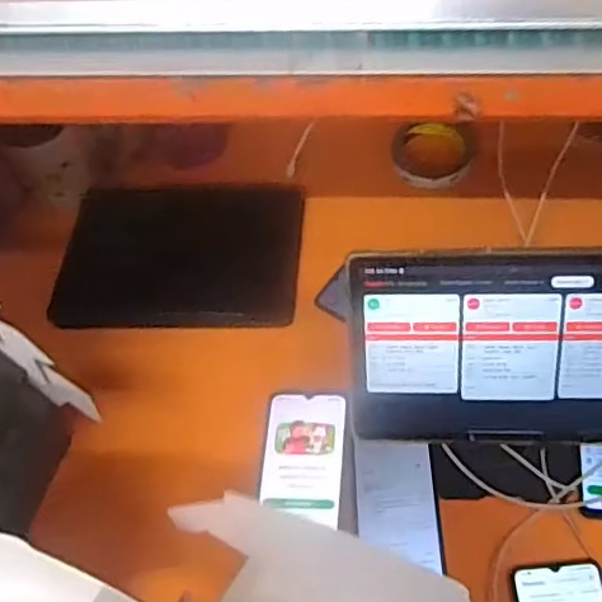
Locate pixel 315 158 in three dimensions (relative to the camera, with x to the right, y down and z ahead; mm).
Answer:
(19, -162, 827)

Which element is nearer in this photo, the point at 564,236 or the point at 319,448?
the point at 319,448

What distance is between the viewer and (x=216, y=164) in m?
0.900

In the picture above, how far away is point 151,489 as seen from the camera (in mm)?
699

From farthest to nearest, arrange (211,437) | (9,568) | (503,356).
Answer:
(211,437) → (9,568) → (503,356)

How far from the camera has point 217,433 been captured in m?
0.720

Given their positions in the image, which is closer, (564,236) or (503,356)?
(503,356)

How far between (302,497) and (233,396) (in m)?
0.143

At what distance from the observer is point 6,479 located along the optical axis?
2.170ft

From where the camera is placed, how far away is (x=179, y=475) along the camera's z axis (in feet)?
2.314

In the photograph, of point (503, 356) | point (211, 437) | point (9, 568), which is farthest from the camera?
point (211, 437)

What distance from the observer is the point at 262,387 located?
73.0 centimetres

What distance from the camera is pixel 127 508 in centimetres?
68.9

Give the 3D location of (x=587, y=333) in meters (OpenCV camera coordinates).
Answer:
(0.225, 0.026, 0.540)

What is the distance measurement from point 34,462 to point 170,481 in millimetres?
125

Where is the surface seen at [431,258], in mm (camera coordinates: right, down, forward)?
(100, -31, 537)

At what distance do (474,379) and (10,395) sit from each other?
1.227ft

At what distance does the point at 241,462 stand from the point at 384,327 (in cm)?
23.2

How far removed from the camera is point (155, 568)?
2.166 ft

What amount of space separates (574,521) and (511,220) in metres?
0.309

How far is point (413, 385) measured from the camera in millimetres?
579

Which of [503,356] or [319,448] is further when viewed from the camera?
[319,448]

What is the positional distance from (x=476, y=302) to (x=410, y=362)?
0.073 metres
